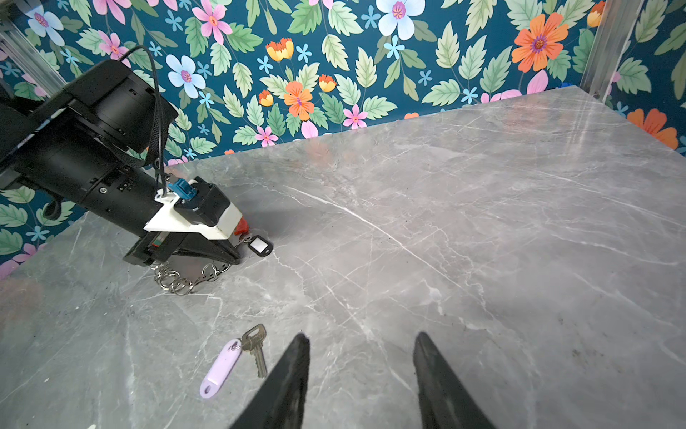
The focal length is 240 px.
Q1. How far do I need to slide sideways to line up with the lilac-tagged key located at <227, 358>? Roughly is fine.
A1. Around 13 centimetres to the left.

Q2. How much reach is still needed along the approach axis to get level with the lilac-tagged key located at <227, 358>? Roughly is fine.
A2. That'd be 9 centimetres.

